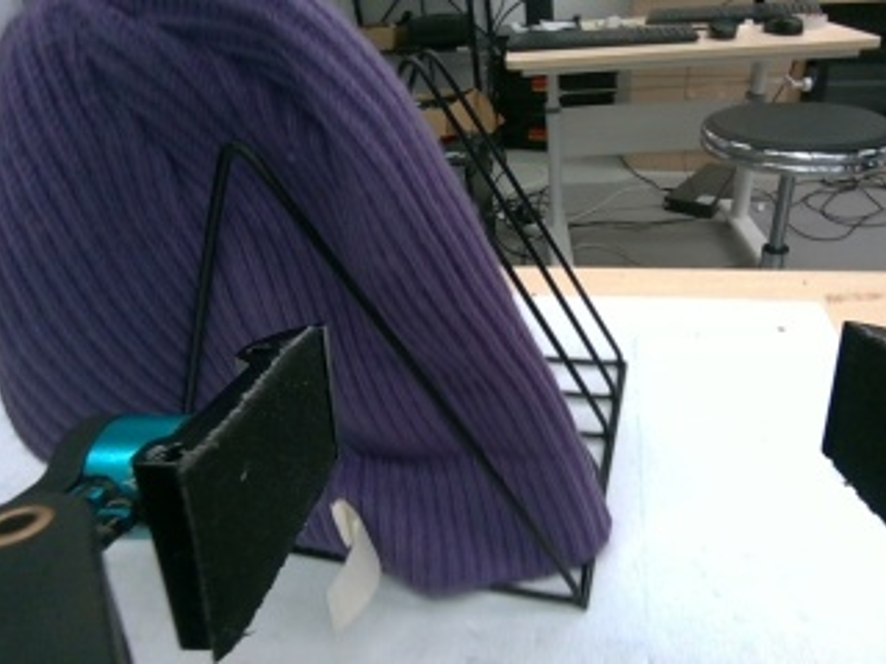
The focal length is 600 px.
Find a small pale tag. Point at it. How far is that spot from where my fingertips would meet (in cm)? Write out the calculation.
Where the fingertips would meet: pixel (565, 377), depth ≈ 11.2 cm
Small pale tag: pixel (350, 574), depth ≈ 22.5 cm
Forward = object depth - fingertip depth = 22.5 - 11.2 = 11.3 cm
Right of the fingertips ≈ -7.1 cm
Down from the fingertips ≈ 8.2 cm
Straight-line distance = √(forward² + right² + down²) = √(11.3² + (-7.1)² + 8.2²) = 15.7 cm
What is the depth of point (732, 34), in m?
1.340
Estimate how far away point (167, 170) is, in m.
0.180
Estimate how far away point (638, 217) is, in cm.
210.7
